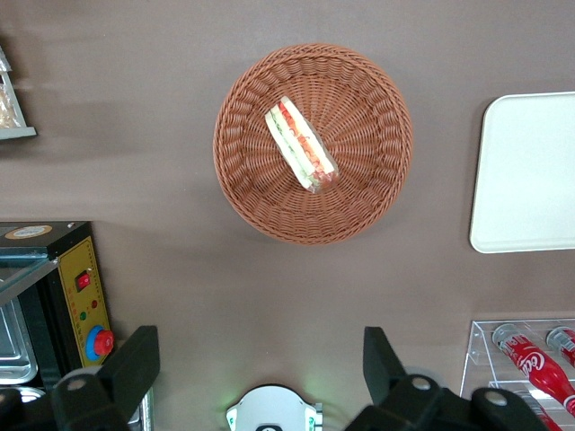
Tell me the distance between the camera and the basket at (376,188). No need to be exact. Its depth is about 55 cm.
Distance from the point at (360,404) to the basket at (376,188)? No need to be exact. The distance is about 48 cm.
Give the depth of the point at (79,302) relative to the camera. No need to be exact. Close to 56 cm.
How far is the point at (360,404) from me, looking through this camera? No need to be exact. 73 cm or so.
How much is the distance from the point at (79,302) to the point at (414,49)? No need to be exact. I'd say 66 cm.
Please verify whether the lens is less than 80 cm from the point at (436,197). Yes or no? Yes
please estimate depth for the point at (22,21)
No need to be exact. The depth is 51 cm.
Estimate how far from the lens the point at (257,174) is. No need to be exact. 57 cm.
